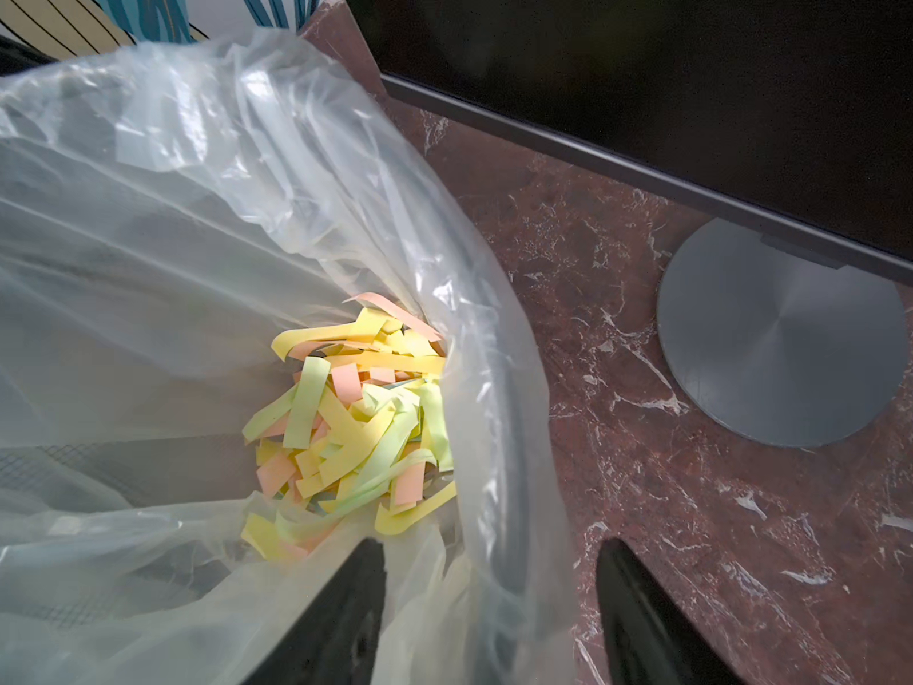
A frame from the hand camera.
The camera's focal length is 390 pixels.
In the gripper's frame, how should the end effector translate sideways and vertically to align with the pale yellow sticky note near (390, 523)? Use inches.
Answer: left by 2.6in, down by 5.1in
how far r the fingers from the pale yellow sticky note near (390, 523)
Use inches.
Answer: approximately 7.3in
